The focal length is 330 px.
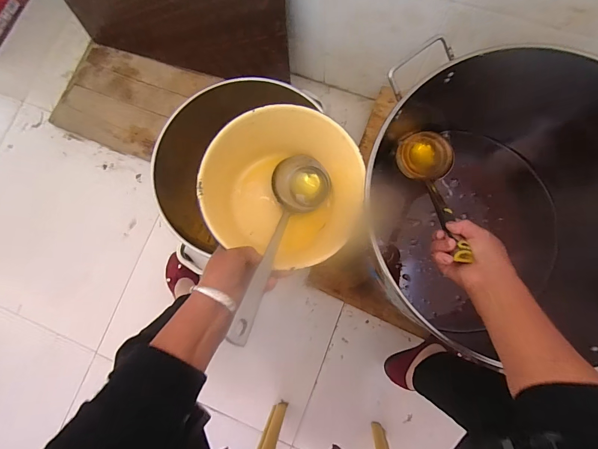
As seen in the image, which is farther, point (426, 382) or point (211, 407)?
point (211, 407)

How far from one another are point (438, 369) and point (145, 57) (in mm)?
1192

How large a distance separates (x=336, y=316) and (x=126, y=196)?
2.372 feet

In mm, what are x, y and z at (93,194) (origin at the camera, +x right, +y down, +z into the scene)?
(-648, -95, 1041)

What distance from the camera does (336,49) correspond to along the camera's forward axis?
866 mm

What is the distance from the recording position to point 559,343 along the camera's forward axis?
0.31 meters

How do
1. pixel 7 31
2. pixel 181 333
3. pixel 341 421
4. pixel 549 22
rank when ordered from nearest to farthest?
1. pixel 181 333
2. pixel 549 22
3. pixel 341 421
4. pixel 7 31

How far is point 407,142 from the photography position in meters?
0.66

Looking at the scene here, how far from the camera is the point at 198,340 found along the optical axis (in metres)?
0.33

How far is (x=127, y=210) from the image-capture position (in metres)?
1.01

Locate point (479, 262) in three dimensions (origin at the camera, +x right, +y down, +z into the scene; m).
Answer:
(0.212, 0.045, 0.389)

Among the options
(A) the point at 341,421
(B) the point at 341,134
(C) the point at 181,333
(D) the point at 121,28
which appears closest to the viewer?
(C) the point at 181,333

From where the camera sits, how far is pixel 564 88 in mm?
522

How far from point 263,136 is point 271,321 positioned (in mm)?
575

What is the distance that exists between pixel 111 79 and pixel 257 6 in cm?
58.4

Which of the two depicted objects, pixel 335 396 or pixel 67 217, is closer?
pixel 335 396

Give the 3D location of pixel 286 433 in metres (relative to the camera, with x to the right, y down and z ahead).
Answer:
(-0.032, 0.544, 0.860)

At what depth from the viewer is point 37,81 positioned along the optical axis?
1.14 m

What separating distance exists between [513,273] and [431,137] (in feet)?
1.24

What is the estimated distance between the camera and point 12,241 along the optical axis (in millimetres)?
1051

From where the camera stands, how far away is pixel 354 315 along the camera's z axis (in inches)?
35.37

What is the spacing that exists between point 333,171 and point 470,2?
0.42m

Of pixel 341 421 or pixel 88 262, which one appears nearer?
pixel 341 421
